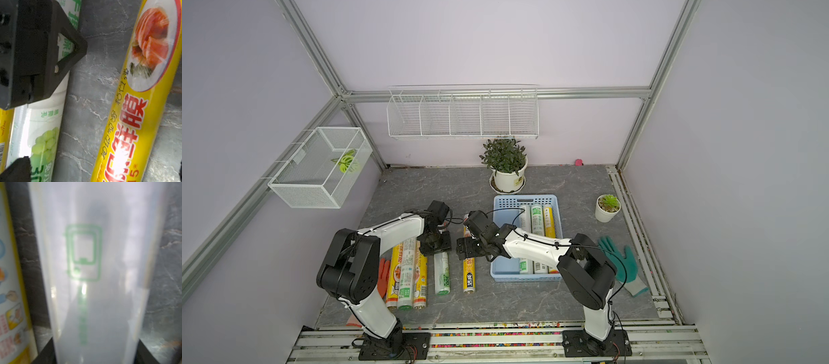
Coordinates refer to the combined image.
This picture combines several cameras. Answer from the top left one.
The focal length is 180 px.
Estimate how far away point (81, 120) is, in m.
0.20
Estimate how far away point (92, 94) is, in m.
0.19
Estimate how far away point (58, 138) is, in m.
0.21
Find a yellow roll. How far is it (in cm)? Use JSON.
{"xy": [146, 83], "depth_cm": 12.8}
